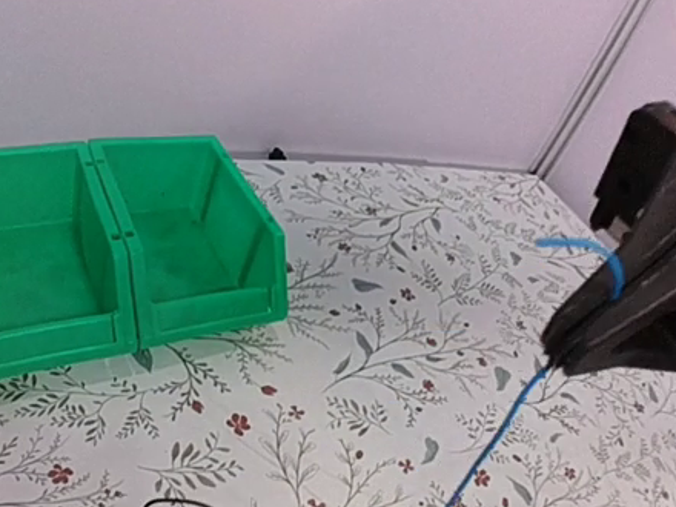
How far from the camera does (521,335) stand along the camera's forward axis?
0.544 m

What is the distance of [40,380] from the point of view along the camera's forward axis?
1.016 feet

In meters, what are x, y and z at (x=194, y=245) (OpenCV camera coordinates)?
(-0.129, -0.008, 0.461)

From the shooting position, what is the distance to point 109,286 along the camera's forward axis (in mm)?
332

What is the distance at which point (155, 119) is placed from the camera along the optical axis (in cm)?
55.1

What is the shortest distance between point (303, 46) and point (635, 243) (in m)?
0.518

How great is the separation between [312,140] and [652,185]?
555 mm

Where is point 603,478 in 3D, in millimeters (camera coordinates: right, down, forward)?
(256, 210, 425)

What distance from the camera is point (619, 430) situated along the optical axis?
1.594 ft

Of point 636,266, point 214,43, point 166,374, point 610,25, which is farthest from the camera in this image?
point 610,25

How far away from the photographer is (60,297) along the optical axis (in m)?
0.363

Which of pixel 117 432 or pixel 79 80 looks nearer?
pixel 117 432

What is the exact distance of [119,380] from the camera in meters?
0.335

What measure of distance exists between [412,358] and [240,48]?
371 millimetres

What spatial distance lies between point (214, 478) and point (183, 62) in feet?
1.365

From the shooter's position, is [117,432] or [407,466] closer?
[117,432]

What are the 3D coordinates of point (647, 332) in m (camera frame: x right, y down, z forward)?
(0.099, 0.024, 0.147)

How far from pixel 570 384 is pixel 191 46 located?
537 mm

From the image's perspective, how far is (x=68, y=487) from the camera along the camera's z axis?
265 mm

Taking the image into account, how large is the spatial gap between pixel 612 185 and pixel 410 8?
497mm

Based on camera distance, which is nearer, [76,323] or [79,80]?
[76,323]

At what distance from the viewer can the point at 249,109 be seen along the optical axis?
1.980ft

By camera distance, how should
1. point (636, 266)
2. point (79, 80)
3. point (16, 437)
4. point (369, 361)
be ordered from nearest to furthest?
point (636, 266) < point (16, 437) < point (369, 361) < point (79, 80)
